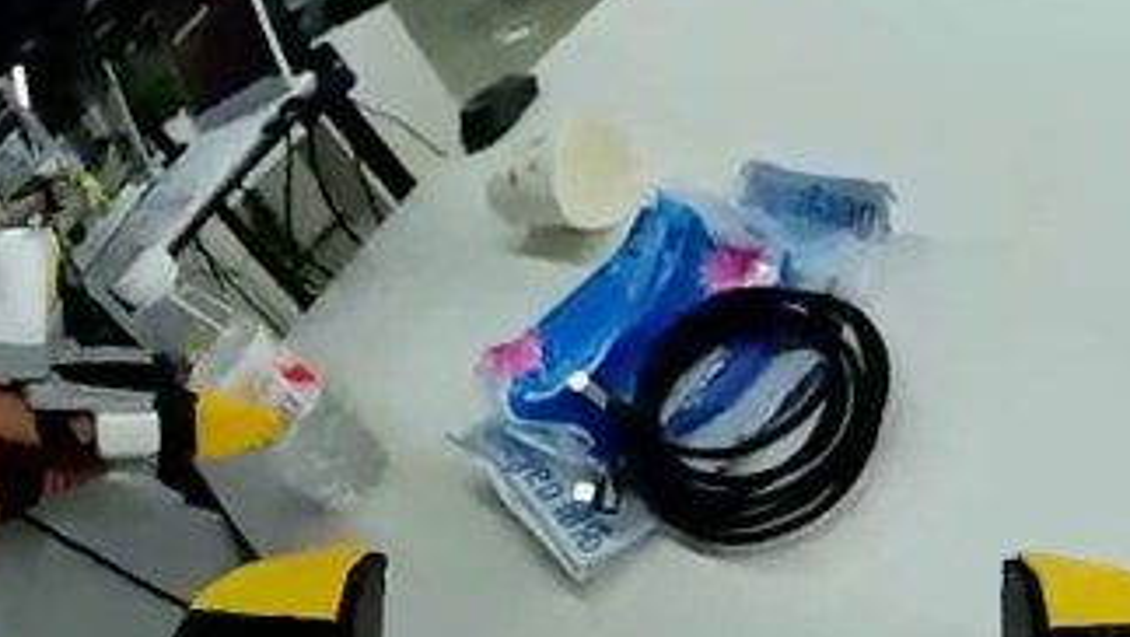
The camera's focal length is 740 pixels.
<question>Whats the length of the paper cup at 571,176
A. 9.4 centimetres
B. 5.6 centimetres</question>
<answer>A</answer>
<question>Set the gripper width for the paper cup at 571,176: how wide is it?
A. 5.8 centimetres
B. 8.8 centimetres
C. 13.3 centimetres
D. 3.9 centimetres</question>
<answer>A</answer>
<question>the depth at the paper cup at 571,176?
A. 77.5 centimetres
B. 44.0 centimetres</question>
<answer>B</answer>
